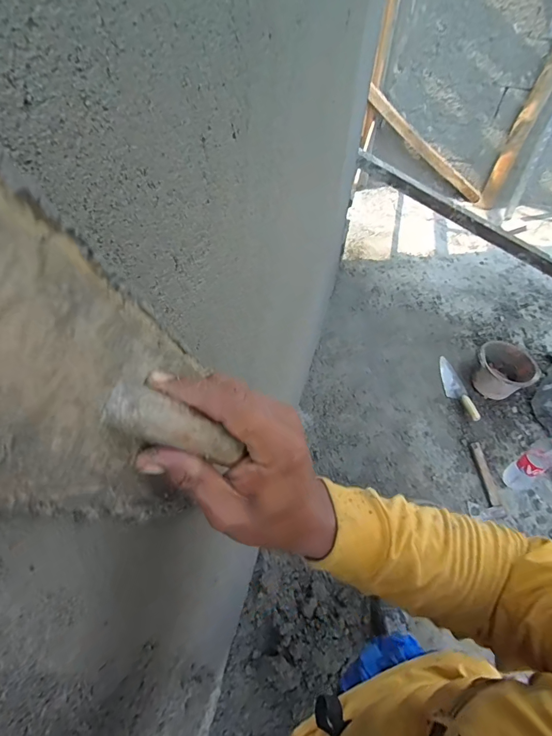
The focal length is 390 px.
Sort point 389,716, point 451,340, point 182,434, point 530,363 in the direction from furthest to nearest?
point 451,340 → point 530,363 → point 389,716 → point 182,434

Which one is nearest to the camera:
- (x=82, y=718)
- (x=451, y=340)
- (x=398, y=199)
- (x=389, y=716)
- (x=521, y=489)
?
(x=82, y=718)

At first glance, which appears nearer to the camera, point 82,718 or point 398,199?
point 82,718

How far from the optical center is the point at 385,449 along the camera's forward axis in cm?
160.1

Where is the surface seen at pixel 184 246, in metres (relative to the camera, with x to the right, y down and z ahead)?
(-0.055, -0.073, 0.234)

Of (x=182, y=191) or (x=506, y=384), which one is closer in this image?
(x=182, y=191)

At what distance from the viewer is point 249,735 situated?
109.8 centimetres

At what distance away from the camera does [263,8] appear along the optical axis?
27.1 cm

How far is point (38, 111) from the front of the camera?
0.116 m

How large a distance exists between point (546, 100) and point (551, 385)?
63.89 inches

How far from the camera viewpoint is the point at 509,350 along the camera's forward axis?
1720 millimetres

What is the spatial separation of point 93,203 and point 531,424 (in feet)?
6.147

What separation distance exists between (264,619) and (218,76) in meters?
1.373

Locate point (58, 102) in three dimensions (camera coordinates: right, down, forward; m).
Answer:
(-0.068, -0.083, 0.122)

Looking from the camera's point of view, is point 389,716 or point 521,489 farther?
point 521,489

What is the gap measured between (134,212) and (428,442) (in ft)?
5.365

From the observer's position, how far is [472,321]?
1.982m

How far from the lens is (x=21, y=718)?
187 mm

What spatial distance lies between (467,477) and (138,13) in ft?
5.497

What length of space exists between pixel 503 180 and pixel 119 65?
287.0 centimetres

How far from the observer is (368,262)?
7.528 ft

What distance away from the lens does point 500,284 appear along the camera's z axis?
215.8cm

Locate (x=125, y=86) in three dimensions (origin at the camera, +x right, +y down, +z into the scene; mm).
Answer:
(-58, -108, 151)
